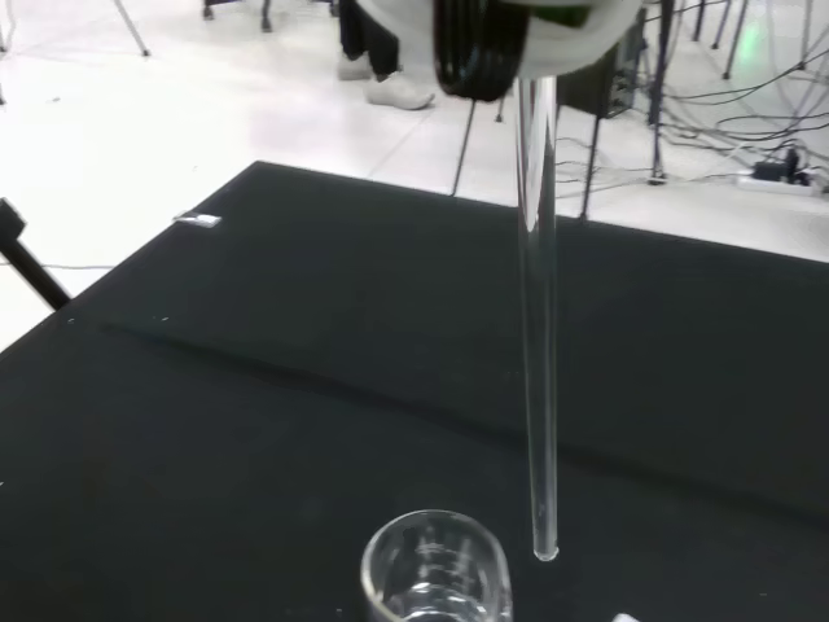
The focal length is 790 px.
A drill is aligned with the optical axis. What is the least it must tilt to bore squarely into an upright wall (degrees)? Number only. 36
